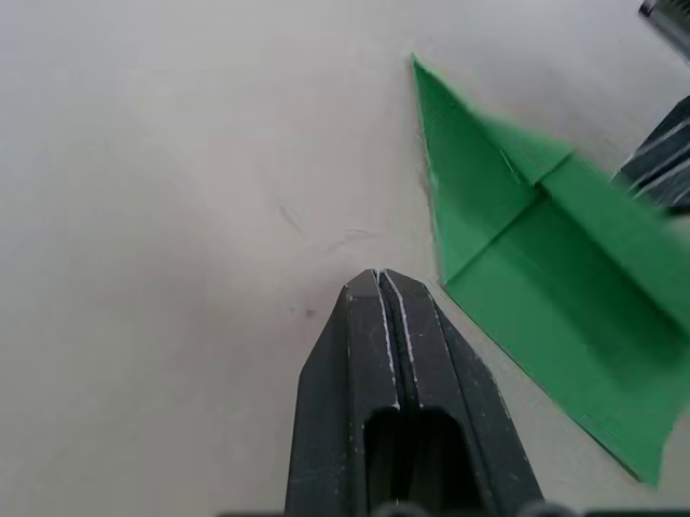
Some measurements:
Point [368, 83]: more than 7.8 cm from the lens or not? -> Yes
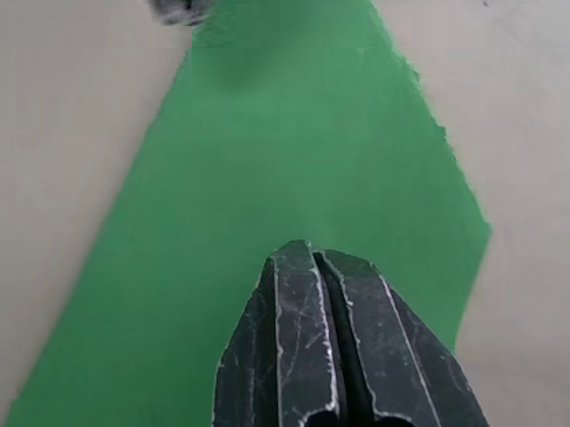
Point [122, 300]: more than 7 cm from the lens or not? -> Yes
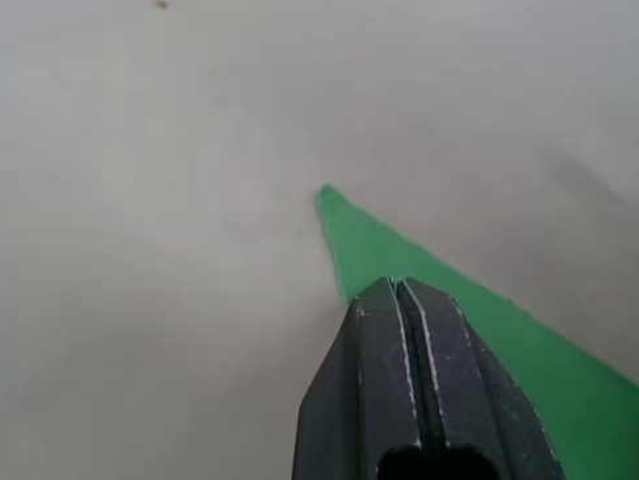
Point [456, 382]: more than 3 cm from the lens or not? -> Yes
